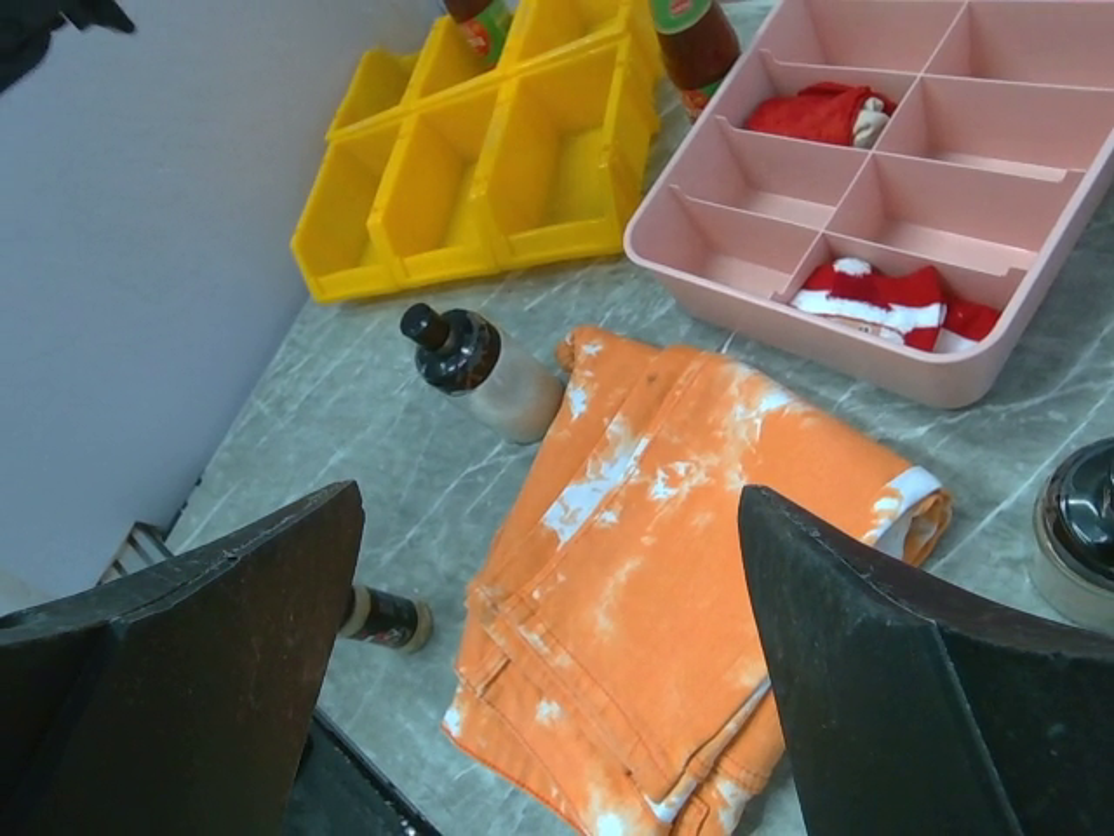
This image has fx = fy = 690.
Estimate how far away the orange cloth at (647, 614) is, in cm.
40.6
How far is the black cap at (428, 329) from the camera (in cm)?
44.6
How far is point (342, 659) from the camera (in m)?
0.544
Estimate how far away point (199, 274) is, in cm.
73.1
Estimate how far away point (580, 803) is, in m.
0.376
